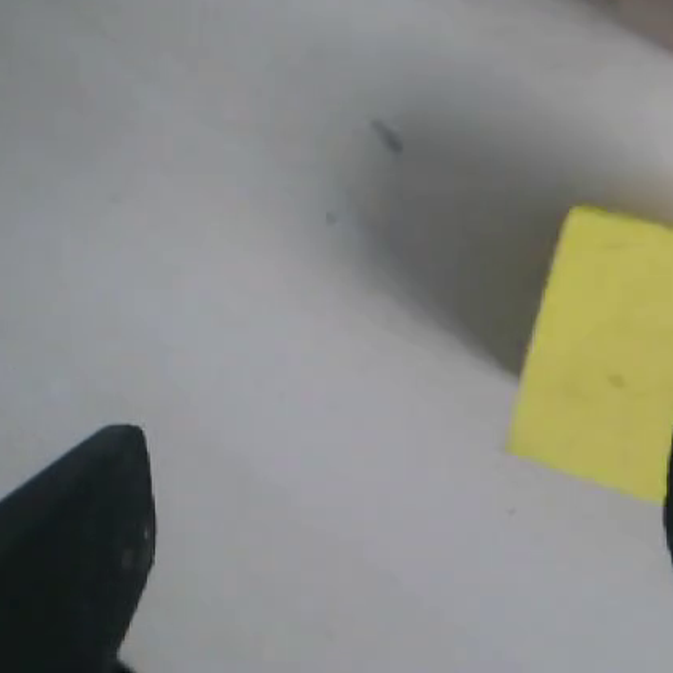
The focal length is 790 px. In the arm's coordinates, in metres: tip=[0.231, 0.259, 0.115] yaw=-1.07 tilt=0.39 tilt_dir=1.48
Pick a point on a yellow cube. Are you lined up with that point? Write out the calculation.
Yellow cube: at (667, 325)
Going straight down, the gripper lands at: (537, 312)
Error right in the image ≈ 0.037 m
Error up in the image ≈ 0.013 m
Image right, in the arm's axes = (cos(yaw), sin(yaw)) = (cos(-1.07), sin(-1.07)) = (0.480, -0.877)
Image up, in the arm's axes = (-sin(yaw), cos(yaw)) = (0.877, 0.480)
Move = error right * image right + error up * image up = 0.037 * (0.480, -0.877) + 0.013 * (0.877, 0.480) = (0.029, -0.026) m
New position = tip + move = (0.231, 0.259) + (0.029, -0.026) = (0.260, 0.233) m
Length of the move = sqrt(0.029^2 + (-0.026)^2) = 0.039 m
Lined up (within 0.02 m)? 0.039 >= 0.02, so no
